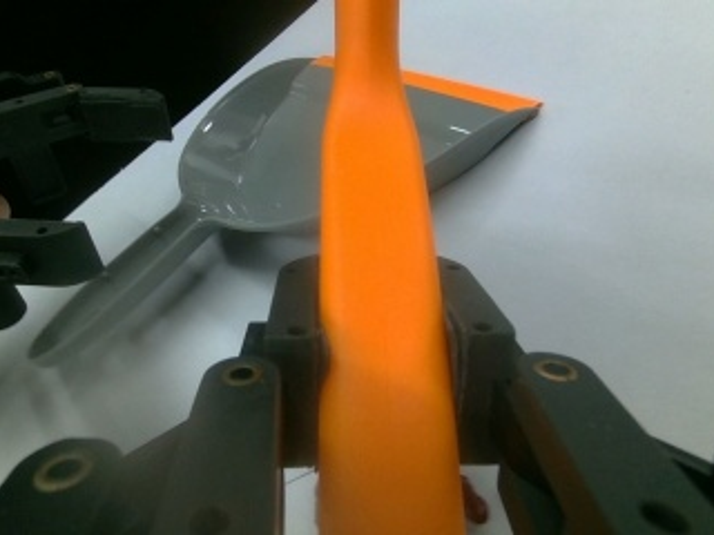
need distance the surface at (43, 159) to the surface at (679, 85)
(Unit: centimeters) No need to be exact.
28 cm
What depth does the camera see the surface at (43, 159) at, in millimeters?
211 mm
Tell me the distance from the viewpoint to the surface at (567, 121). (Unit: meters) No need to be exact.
0.22 m
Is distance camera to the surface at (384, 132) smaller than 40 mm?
no
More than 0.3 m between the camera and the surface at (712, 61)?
no
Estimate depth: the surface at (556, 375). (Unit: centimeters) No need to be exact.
7 cm
